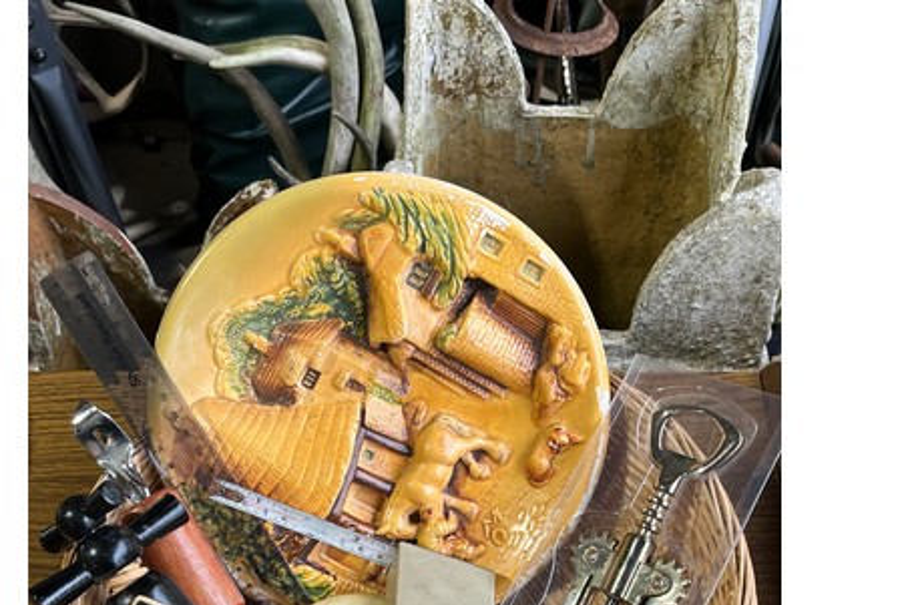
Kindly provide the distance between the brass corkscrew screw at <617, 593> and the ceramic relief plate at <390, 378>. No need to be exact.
17 centimeters.
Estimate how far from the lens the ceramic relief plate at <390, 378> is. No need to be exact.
86 centimeters.
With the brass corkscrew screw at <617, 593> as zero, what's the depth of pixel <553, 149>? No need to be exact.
13 centimeters.
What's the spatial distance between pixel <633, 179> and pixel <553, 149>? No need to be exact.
5 centimeters.
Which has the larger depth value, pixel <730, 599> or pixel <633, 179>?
Pixel <633, 179>.
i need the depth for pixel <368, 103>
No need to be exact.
96 centimeters.
